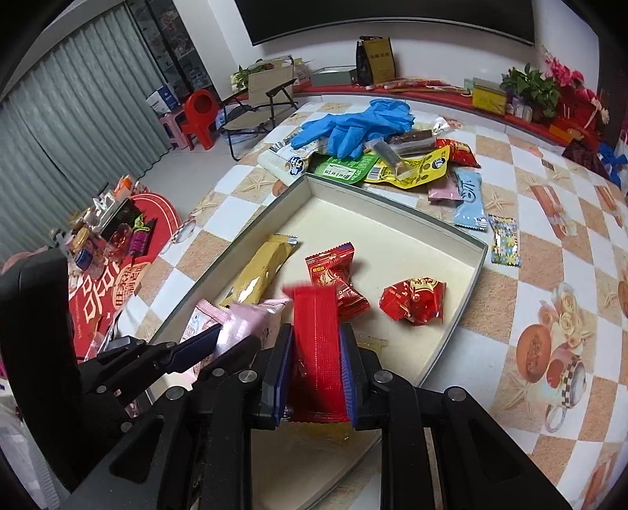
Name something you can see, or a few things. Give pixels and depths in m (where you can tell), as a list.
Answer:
- pink snack packet (251, 317): 0.161 m
- gold wrapper (261, 274): 0.215 m
- tray (467, 282)
- crumpled red wrapper (414, 300): 0.164 m
- red bar (315, 344): 0.108 m

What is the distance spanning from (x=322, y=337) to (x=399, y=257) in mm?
133

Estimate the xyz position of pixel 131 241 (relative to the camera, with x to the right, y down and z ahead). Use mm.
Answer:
(-513, -73, 524)

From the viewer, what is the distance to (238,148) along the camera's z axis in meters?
1.62

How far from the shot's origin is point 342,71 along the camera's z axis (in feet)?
3.53

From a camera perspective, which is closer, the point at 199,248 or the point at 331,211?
the point at 331,211

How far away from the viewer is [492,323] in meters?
0.16

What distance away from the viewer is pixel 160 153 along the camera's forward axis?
2199 mm

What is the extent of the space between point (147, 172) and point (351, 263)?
299.8cm

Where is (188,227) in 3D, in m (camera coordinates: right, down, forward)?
(-0.184, -0.058, 0.311)

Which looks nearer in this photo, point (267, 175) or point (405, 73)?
point (267, 175)

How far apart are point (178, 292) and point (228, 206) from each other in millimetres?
135

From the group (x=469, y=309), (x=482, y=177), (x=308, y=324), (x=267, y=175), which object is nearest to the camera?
(x=308, y=324)

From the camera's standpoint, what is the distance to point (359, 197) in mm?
232

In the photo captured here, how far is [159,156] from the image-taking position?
2.22 meters

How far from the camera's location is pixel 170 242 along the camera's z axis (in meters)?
0.31

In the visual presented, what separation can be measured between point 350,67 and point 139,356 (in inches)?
65.23

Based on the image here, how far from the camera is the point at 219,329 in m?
0.16
